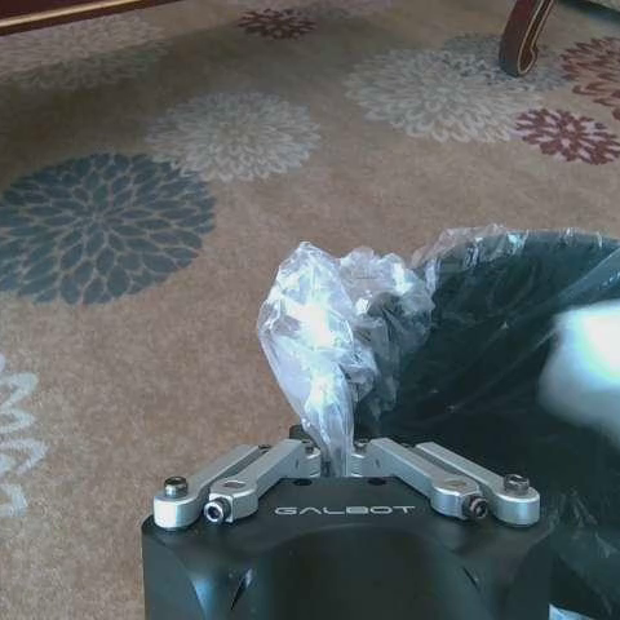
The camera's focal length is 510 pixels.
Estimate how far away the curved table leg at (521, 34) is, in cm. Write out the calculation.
True size ~ 7.4 cm
Opposite edges: (505, 29), (536, 39)
Size in pixels = sqrt((536 - 505)**2 + (39 - 29)**2) = 33 px
Distance = focal length * true size / size in pixels = 510 * 7.4 / 33 = 114.4 cm
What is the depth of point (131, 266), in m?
0.745
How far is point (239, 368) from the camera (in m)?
0.637
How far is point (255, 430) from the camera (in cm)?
58.3
